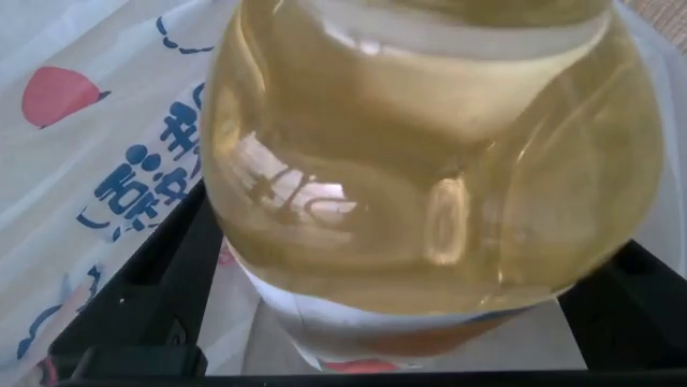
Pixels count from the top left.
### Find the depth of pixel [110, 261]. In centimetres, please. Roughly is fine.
14 cm.

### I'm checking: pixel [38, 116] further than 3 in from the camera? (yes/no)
Yes.

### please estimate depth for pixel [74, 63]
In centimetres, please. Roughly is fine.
13 cm.

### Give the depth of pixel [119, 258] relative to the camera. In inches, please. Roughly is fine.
6 in.

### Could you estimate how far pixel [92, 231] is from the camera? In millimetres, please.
141 mm.

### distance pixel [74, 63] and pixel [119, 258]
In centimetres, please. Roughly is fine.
8 cm.

